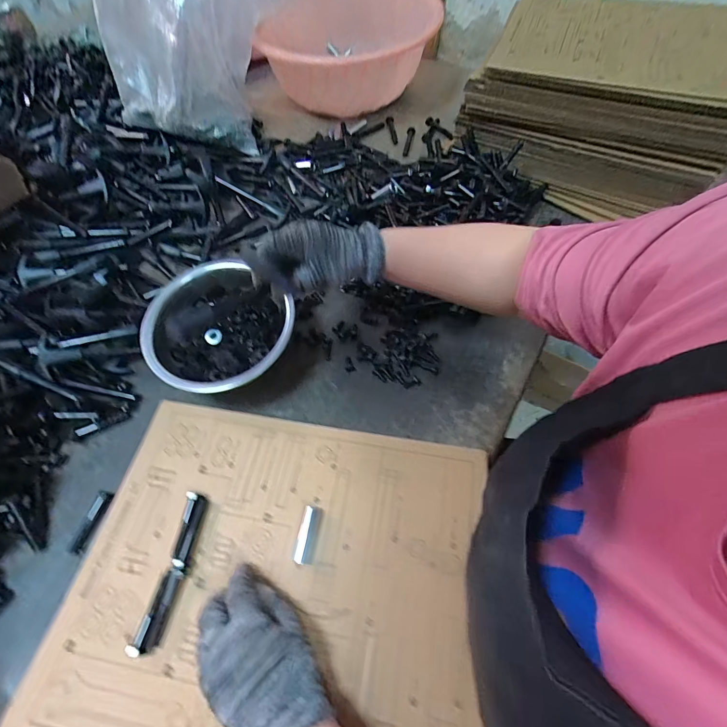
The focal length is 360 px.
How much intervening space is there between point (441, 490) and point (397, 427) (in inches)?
3.46

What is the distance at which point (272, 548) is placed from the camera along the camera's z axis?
1.162 ft

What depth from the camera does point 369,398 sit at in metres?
0.44

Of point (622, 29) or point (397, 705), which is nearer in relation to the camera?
point (397, 705)

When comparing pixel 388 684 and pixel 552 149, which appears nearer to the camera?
pixel 388 684

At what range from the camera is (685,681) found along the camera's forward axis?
134 millimetres

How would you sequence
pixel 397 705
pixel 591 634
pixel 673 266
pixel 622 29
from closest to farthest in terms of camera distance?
pixel 591 634
pixel 673 266
pixel 397 705
pixel 622 29

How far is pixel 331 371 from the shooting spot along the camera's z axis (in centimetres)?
45.9

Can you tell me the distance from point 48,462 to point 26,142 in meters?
0.71

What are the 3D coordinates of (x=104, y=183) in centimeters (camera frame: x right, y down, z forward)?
(-39.8, -27.7, 56.1)

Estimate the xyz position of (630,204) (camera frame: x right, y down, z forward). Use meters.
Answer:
(0.404, -0.240, 0.551)

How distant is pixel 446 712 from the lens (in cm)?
29.2

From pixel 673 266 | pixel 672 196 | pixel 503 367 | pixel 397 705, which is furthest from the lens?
pixel 672 196

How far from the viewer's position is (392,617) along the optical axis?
0.33 m

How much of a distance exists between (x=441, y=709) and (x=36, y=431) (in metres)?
0.49

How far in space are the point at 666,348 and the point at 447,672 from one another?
303mm

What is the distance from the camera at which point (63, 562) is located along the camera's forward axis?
14.20 inches

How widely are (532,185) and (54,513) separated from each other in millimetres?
781

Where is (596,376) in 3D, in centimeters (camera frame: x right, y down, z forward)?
(16.3, 0.9, 25.5)

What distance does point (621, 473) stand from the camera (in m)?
0.19

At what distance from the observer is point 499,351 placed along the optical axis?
1.539 feet

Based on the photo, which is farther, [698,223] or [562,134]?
[562,134]

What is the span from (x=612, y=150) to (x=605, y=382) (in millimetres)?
473
